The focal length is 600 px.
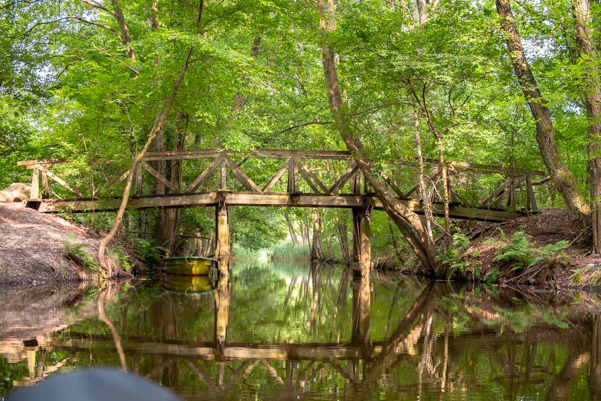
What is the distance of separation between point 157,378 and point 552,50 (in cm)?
1490

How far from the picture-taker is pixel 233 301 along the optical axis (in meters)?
10.1

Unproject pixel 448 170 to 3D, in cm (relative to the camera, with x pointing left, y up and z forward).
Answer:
(-425, 85, 1712)

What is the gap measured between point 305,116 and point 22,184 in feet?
31.9

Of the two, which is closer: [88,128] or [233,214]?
[88,128]

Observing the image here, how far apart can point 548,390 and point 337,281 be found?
13404 mm

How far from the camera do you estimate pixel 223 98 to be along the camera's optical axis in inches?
675

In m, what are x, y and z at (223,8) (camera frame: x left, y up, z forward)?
(1.96, 4.87, 15.24)

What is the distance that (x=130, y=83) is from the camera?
1562 cm

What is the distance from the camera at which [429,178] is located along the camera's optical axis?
55.8 ft

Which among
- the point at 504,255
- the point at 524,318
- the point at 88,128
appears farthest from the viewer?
the point at 88,128

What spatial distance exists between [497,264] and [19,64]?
1330 centimetres

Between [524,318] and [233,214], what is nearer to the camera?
[524,318]

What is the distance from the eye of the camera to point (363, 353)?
5.00 m

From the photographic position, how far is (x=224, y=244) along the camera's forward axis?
1691cm

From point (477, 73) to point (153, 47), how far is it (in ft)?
26.6

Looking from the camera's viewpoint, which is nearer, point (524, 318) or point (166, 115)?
point (524, 318)

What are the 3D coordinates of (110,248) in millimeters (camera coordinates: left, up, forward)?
(5005, -1266, 15763)

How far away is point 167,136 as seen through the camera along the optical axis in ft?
67.3

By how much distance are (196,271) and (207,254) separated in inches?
599

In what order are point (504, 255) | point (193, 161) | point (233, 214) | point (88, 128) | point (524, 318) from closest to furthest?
1. point (524, 318)
2. point (504, 255)
3. point (88, 128)
4. point (193, 161)
5. point (233, 214)

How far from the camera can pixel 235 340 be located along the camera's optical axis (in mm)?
5676

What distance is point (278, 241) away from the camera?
50.1 metres
